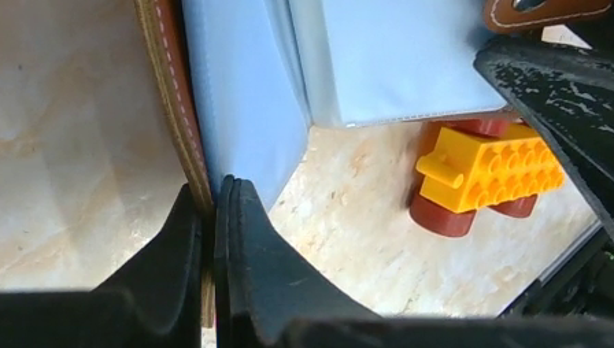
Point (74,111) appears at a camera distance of fourteen centimetres.
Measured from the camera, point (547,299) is forty-eight centimetres away.
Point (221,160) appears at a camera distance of thirteen centimetres.
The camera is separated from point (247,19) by thirteen centimetres.
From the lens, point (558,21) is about seventeen centimetres away.
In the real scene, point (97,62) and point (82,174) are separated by three centimetres, point to point.
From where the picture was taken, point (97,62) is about fourteen centimetres away.
